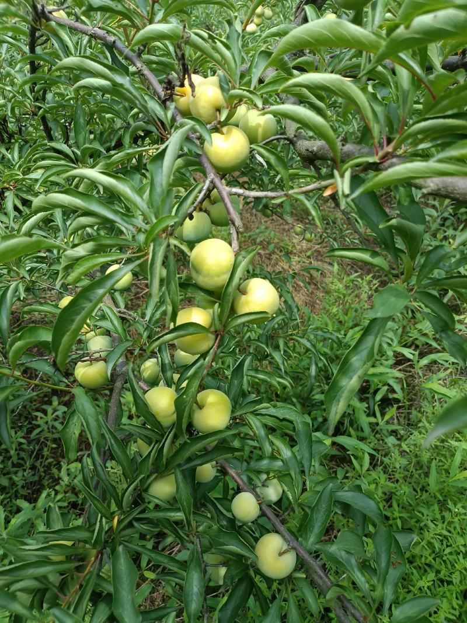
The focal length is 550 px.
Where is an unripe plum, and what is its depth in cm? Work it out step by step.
Position in the image: (197, 338)
Edge pixels: (193, 307), (196, 354)
Size in the image = sqrt((196 - 193)^2 + (354 - 307)^2) = 47 px
True size ≈ 4.5 cm
Distance from the camera = focal length * true size / size in the image = 550 * 4.5 / 47 = 52.7 cm
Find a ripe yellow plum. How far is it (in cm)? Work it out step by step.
Position in the image: (211, 411)
Edge pixels: (201, 432), (220, 391)
Size in the image = sqrt((220 - 201)^2 + (432 - 391)^2) = 45 px
True size ≈ 4.8 cm
Distance from the camera = focal length * true size / size in the image = 550 * 4.8 / 45 = 58.7 cm
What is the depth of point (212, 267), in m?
0.506
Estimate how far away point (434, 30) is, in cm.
36.5
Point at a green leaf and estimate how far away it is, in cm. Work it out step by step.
Position in the image: (353, 371)
Edge pixels: (329, 434), (380, 317)
Size in the image = sqrt((380 - 329)^2 + (434 - 317)^2) = 128 px
True size ≈ 10.4 cm
Distance from the camera = focal length * true size / size in the image = 550 * 10.4 / 128 = 44.7 cm
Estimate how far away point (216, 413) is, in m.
0.583
